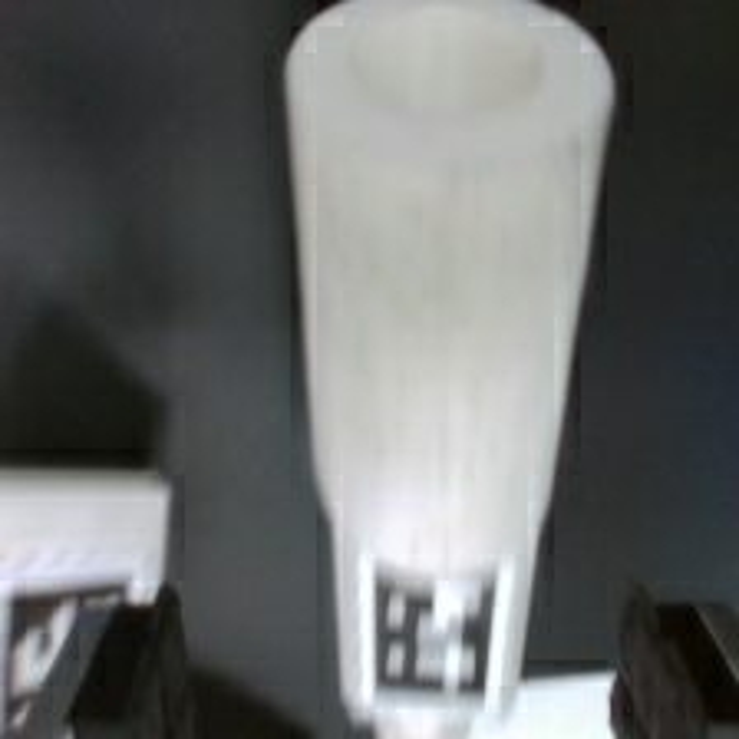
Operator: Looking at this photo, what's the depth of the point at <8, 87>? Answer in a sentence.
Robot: I'd estimate 7.9 centimetres.
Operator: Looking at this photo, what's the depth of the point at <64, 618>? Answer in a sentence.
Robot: I'd estimate 10.6 centimetres.
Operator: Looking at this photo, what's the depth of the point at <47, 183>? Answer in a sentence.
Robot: I'd estimate 8.5 centimetres.
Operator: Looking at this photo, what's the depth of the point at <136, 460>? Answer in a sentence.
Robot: I'd estimate 10.3 centimetres.
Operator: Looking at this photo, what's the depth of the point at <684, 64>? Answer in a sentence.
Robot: I'd estimate 11.0 centimetres.
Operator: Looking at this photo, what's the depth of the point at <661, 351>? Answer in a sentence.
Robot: I'd estimate 13.2 centimetres.
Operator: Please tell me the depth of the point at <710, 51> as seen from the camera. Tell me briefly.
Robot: About 11.1 centimetres from the camera.
